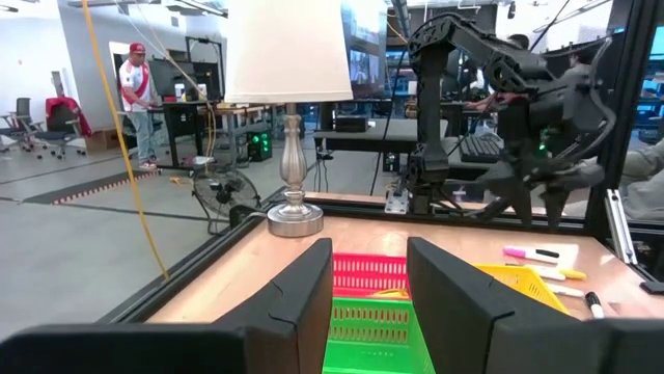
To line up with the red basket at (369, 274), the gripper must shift right.
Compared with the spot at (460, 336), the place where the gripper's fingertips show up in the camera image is higher.
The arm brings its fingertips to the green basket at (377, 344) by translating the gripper 4.1cm right, 26.2cm down and 22.5cm forward.
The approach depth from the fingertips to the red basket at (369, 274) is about 36.1cm.
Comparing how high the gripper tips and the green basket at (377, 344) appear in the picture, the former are higher.
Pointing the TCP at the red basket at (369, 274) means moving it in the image down.
